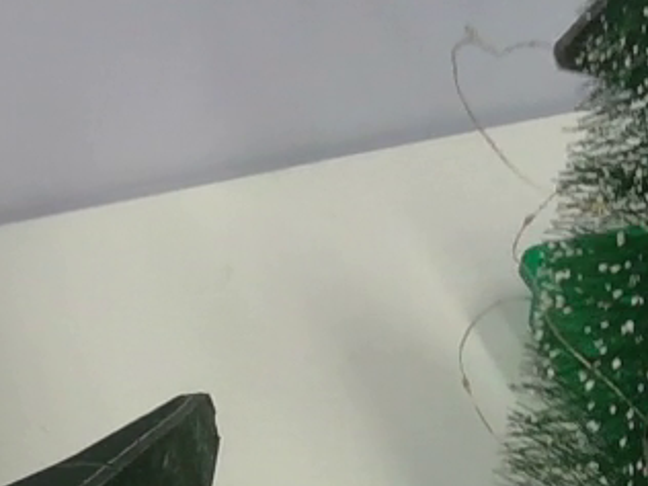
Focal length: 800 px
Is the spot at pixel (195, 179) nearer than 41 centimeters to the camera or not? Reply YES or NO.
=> NO.
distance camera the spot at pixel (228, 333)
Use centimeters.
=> Estimated at 54.9 centimeters.
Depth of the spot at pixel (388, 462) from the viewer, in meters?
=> About 0.467 meters.
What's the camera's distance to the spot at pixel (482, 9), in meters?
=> That's 0.679 meters.
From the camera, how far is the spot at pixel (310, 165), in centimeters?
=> Roughly 69.8 centimeters from the viewpoint.
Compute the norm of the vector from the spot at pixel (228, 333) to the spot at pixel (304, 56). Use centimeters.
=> Roughly 23.5 centimeters in a straight line.
